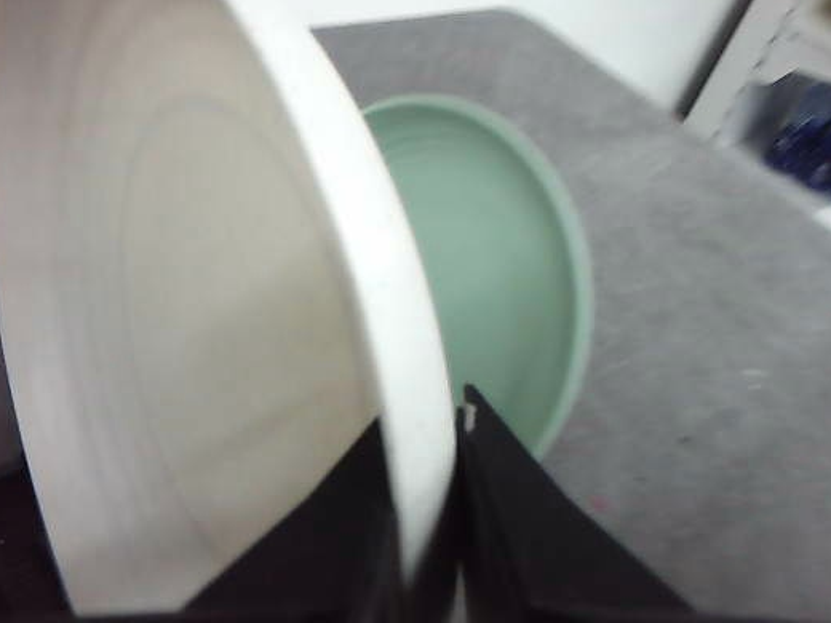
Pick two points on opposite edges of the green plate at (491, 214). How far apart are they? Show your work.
Physical size ≈ 16.2 cm
Edge pixels: (450, 98), (555, 433)
Size in the image = √((555 − 450)² + (433 − 98)²) = 351 px
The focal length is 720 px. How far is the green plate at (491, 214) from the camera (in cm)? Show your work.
Distance from the camera = focal length × physical size / size in the image = 720 × 16.2 / 351 = 33.2 cm
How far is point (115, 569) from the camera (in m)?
0.20
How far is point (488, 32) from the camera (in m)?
0.89
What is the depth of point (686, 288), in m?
0.60
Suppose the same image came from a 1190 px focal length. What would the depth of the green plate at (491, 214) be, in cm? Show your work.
Distance from the camera = focal length × physical size / size in the image = 1190 × 16.2 / 351 = 54.9 cm
